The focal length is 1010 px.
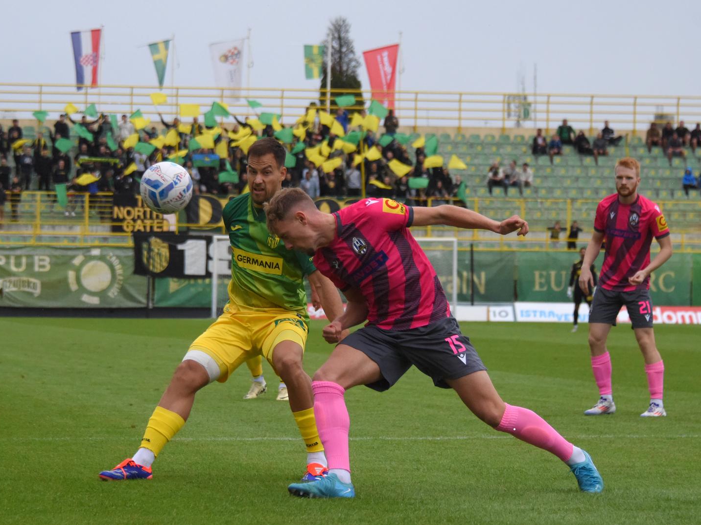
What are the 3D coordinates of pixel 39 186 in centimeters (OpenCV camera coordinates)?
(-987, -242, 3214)

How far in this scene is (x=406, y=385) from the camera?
38.8 feet

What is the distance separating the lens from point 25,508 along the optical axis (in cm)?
491

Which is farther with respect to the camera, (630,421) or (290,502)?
(630,421)

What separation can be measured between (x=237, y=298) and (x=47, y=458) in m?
1.61

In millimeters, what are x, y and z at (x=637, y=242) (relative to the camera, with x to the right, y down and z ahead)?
(2649, -183, 9357)

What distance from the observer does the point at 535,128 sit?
40.2 metres

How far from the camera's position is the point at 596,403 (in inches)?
395

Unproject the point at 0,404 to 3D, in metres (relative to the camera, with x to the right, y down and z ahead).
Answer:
(-3.24, 1.31, 9.38)

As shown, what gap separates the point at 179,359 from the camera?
573 inches

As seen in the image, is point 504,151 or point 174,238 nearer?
point 174,238

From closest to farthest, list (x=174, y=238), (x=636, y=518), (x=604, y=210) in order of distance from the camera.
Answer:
(x=636, y=518) → (x=604, y=210) → (x=174, y=238)

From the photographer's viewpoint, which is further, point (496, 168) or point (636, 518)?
point (496, 168)

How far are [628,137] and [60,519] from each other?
3727 centimetres

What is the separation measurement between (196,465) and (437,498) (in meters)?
1.74

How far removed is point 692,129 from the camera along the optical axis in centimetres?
3837

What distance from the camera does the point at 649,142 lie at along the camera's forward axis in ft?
125

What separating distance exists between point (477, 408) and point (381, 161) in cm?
2713

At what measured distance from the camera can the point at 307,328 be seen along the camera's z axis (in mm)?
6374

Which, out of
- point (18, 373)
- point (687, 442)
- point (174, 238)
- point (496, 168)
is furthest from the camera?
point (496, 168)

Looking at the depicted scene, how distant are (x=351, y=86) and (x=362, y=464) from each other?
72685mm

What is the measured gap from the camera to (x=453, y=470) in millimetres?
6208

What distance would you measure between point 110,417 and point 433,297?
417cm
